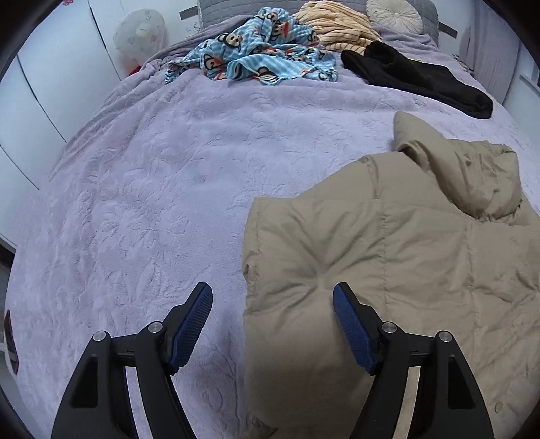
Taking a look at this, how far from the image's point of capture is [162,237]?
7.54 inches

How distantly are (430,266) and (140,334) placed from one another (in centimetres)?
17.6

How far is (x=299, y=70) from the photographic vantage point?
33.2cm

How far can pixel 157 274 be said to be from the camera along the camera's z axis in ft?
0.562

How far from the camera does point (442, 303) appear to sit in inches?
4.27

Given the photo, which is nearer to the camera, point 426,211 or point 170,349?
point 170,349

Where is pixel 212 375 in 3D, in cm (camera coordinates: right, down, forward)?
(-4.6, 11.1, 12.9)

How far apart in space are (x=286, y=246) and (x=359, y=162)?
0.110 m

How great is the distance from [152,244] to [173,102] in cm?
36.2

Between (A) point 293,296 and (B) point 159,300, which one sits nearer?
(A) point 293,296

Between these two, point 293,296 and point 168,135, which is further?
point 168,135

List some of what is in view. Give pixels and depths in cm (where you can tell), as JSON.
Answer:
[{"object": "large beige puffer jacket", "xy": [398, 256], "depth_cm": 12.6}, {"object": "black garment", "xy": [415, 78], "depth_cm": 29.5}, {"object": "round cushion", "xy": [395, 13]}, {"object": "blue cartoon-print garment", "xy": [256, 57], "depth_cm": 31.2}, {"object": "lilac bedspread", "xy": [162, 188], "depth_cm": 22.8}, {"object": "cream striped garment", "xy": [337, 26]}]

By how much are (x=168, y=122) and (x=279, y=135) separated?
0.750 ft

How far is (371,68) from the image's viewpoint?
314 millimetres

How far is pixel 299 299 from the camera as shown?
12.3cm

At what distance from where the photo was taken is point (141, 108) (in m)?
0.351

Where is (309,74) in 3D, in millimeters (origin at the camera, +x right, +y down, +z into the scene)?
(75, -314, 331)

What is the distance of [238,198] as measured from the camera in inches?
8.14
